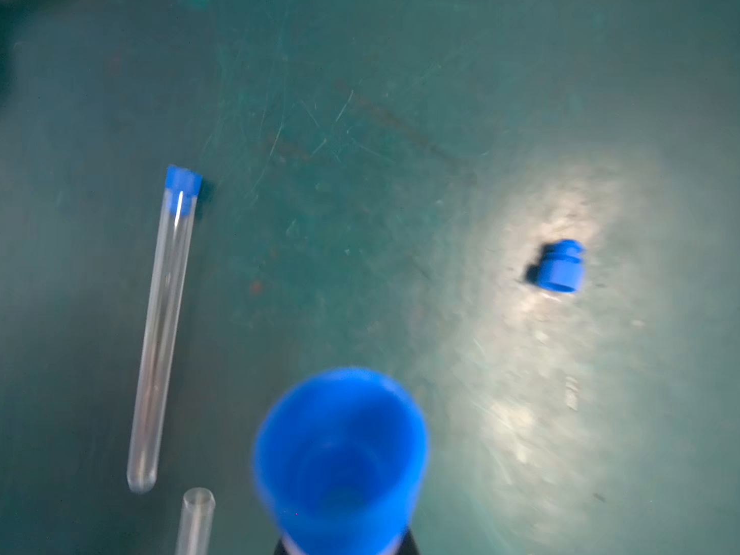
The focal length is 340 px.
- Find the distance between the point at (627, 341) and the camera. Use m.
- Around 0.165 m
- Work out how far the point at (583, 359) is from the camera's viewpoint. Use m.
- Around 0.166 m
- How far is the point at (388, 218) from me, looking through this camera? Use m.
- Around 0.166 m
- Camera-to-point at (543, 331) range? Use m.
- Around 0.166 m
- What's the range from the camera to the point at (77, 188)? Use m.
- Around 0.169 m
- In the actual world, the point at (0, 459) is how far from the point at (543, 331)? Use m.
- Around 0.305 m
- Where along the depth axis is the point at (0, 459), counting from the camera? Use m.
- Around 0.175 m
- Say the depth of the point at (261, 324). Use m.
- Around 0.169 m
